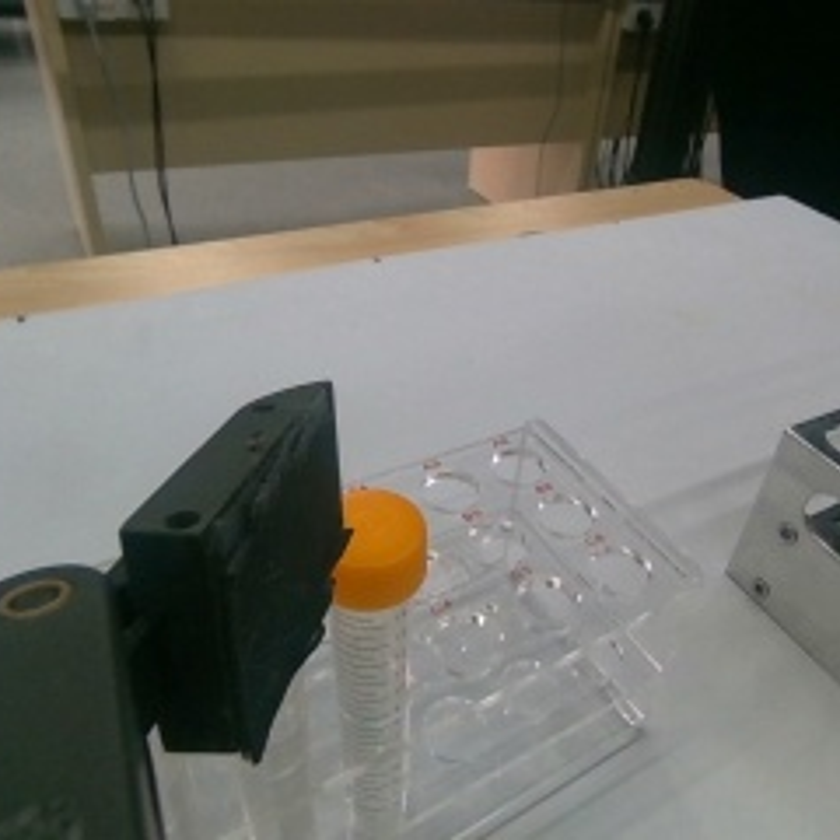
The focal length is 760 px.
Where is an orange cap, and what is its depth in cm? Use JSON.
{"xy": [383, 561], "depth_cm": 13.1}
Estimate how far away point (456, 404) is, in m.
0.372
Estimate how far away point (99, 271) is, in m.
0.470
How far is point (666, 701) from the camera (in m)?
0.252
